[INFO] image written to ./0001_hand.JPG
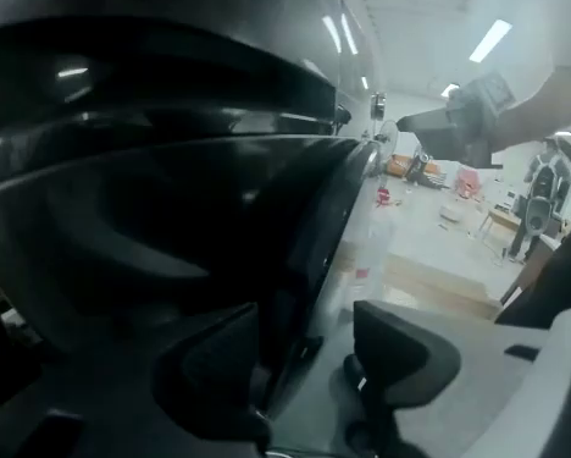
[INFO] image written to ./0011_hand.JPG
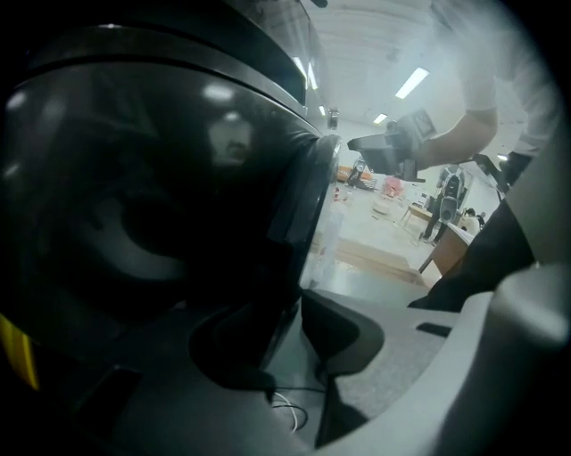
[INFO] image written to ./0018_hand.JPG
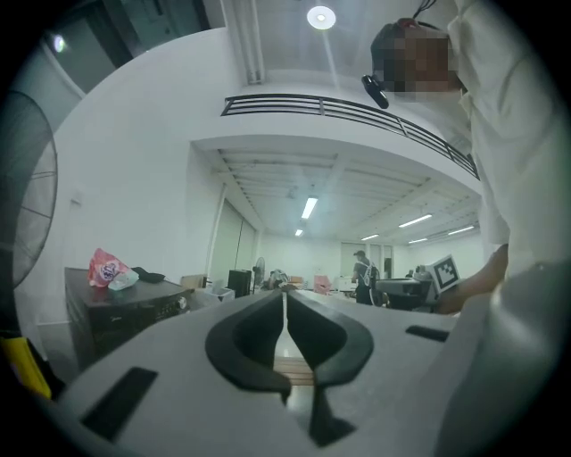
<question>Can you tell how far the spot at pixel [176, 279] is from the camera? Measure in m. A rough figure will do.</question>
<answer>1.4</answer>
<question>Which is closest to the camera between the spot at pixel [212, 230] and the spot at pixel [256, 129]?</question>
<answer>spot at pixel [256, 129]</answer>
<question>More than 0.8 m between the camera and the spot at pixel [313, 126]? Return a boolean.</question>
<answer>True</answer>
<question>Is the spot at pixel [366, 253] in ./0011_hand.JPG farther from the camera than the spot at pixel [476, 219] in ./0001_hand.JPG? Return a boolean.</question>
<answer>False</answer>
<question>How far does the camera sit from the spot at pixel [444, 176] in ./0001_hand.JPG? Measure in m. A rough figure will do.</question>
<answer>4.2</answer>
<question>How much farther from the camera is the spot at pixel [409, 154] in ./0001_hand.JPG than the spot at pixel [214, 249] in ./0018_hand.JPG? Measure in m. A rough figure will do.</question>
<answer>1.9</answer>
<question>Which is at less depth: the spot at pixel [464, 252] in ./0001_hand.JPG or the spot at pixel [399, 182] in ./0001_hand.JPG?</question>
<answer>spot at pixel [464, 252] in ./0001_hand.JPG</answer>
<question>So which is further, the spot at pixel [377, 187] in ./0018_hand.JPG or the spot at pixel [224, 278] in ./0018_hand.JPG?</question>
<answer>spot at pixel [224, 278] in ./0018_hand.JPG</answer>
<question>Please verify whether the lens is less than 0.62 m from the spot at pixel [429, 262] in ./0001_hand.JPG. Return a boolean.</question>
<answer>False</answer>
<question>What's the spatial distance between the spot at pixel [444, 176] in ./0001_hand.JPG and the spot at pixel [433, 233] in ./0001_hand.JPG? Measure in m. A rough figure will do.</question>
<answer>3.8</answer>
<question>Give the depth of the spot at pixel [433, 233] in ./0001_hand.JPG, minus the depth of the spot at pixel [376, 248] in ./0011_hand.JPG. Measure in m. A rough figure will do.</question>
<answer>0.5</answer>
